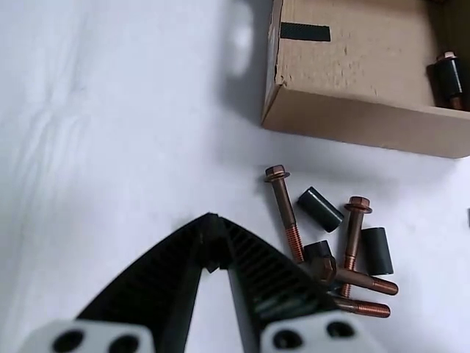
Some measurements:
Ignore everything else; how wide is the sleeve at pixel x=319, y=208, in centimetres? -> Around 2cm across.
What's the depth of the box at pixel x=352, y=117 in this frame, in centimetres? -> Its depth is about 24cm.
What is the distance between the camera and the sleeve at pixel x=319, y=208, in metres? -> About 0.25m.
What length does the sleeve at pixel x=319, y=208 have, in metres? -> I'd say 0.03m.
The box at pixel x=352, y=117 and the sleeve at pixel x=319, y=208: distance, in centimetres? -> Somewhere around 7cm.
